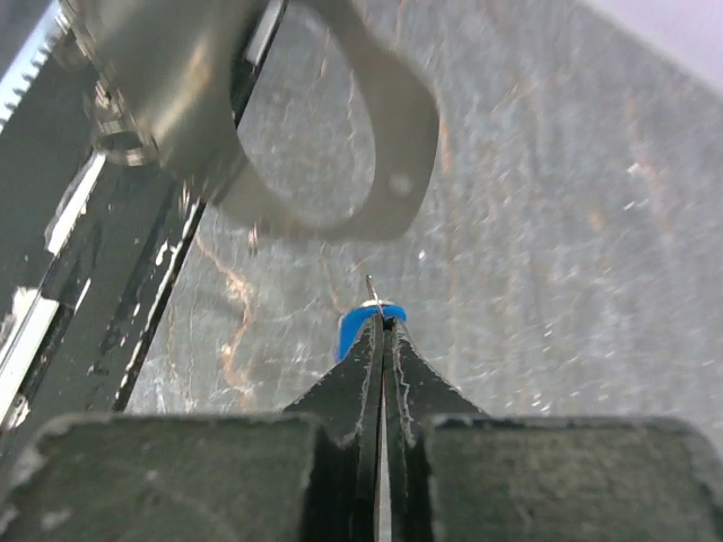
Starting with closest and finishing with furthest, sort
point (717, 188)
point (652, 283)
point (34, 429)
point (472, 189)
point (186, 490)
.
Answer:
point (186, 490)
point (34, 429)
point (472, 189)
point (652, 283)
point (717, 188)

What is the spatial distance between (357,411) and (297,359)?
0.828 feet

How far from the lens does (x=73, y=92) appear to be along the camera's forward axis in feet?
1.03

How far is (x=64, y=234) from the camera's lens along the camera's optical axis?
11.52 inches

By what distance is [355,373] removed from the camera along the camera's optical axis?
0.322ft

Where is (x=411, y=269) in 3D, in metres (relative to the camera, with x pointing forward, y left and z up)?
(0.374, -0.039, 0.001)

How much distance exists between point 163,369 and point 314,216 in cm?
14.2

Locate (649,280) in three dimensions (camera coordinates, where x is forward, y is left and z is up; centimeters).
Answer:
(46.9, -28.7, -1.0)

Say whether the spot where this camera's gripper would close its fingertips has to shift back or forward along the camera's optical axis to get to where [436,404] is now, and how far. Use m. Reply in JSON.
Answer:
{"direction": "back", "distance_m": 0.068}

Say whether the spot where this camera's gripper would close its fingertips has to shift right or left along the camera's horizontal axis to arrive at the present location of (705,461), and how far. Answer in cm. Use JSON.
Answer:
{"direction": "right", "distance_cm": 1.6}

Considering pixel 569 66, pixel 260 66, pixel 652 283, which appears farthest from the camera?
pixel 569 66

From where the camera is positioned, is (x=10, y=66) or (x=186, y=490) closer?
(x=186, y=490)

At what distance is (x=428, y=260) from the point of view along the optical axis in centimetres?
38.2

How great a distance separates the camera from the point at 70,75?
1.032 ft

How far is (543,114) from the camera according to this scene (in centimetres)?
47.0

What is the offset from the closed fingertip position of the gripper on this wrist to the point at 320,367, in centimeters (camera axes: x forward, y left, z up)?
(18.0, 3.4, -4.8)

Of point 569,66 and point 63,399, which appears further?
point 569,66

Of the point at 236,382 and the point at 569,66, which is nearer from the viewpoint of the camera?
the point at 236,382

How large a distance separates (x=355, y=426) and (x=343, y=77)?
1.211ft

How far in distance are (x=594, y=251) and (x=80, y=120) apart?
0.42 meters

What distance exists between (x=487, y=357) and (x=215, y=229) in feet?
0.73

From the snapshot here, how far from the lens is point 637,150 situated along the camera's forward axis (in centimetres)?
51.2

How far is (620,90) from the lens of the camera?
1.725 feet

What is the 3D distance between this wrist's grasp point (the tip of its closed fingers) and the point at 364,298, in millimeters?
205

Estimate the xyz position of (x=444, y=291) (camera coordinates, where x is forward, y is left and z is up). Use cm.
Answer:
(37.9, -6.5, -1.6)

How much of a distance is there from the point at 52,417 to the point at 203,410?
0.08 m

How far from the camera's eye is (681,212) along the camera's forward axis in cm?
51.4
